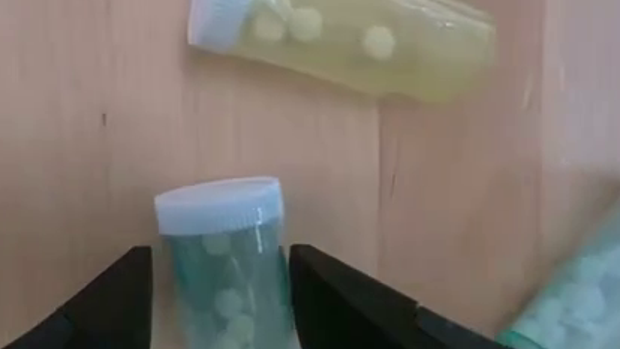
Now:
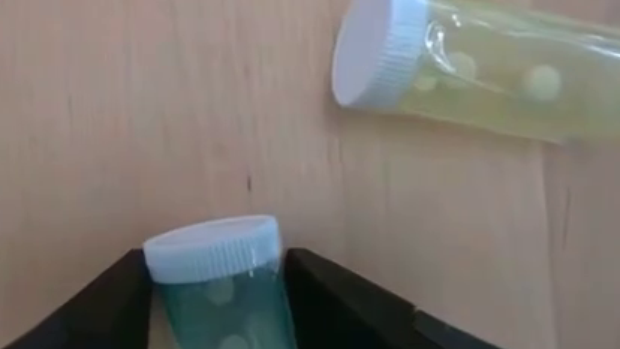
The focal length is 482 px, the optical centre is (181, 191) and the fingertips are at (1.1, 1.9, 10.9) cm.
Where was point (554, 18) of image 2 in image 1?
out of view
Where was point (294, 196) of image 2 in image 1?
[151, 137]
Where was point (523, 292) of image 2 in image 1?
[357, 229]
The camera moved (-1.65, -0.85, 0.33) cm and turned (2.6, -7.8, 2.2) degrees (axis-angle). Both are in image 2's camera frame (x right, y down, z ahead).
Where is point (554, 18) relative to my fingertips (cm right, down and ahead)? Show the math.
In image 1: out of view, so can't triangulate
Estimated depth ≈ 9.1 cm
Right of the camera = (x − centre x) × depth ÷ focal length = (554 − 181) × 9.1 ÷ 482 = 7.0 cm
Down from the camera = (y − centre y) × depth ÷ focal length = (18 − 191) × 9.1 ÷ 482 = -3.3 cm
Offset = (right, down, depth) − fingertips = (7.0, -3.3, 9.1) − (1.1, 1.9, 10.9) = (5.9, -5.2, -1.8) cm
Between the fingers? no
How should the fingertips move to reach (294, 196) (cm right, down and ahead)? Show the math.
In image 1: (151, 137)
Lens distortion: small
With the camera's turn undone = (151, 137) rotated by (-2.6, 7.8, -2.2) degrees = (215, 159)
Disparity in x = 215 − 294 = -79 px
Pixels from centre = 215 − 181 = 34 px
Depth = (focal length × move right − pixels from centre × move ahead) ÷ disparity = (482 × (-1.65) − 34 × 0.33) ÷ (-79) = (-795.3 − 11.22) ÷ (-79) = -806.52 ÷ (-79) = 10.2 cm
Right of the camera = (x − centre x) × depth ÷ focal length = (294 − 181) × 10.2 ÷ 482 = 2.4 cm
Down from the camera = (y − centre y) × depth ÷ focal length = (196 − 191) × 10.2 ÷ 482 = 0.1 cm
Offset = (right, down, depth) − fingertips = (2.4, 0.1, 10.2) − (1.1, 1.9, 10.9) = (1.3, -1.8, -0.7) cm
Between the fingers? no
